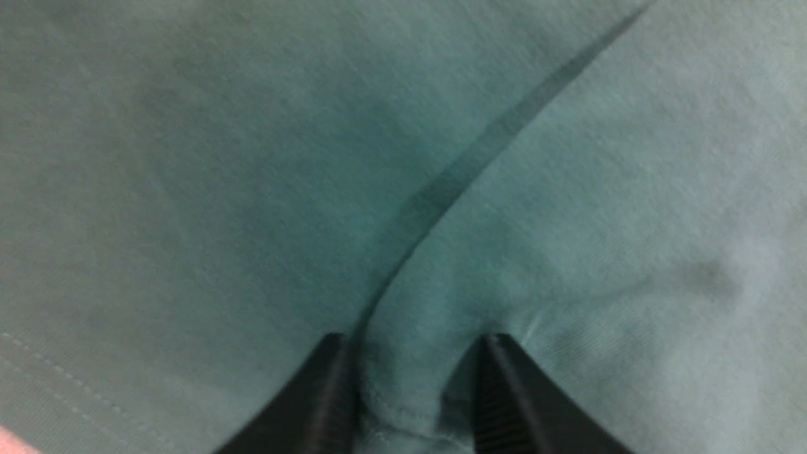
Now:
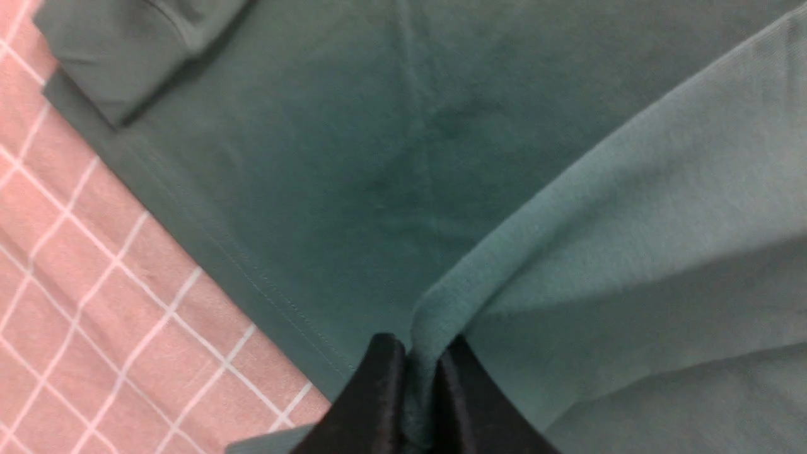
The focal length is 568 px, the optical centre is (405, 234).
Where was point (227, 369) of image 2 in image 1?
out of view
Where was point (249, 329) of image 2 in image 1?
out of view
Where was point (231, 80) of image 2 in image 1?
out of view
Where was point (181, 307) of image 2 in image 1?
out of view
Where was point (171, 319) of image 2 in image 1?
out of view
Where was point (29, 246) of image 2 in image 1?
out of view
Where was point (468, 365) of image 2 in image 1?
on the gripper
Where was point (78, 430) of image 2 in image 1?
out of view
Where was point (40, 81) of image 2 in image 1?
out of view
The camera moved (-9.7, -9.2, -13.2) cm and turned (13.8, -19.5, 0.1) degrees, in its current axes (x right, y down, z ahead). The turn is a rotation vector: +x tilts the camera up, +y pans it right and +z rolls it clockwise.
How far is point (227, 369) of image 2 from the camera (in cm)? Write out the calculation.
Same point in image 1: out of view, so can't triangulate
Estimated depth ≈ 28.7 cm
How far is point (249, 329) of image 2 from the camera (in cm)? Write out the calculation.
Same point in image 1: out of view, so can't triangulate
Estimated depth ≈ 27.9 cm
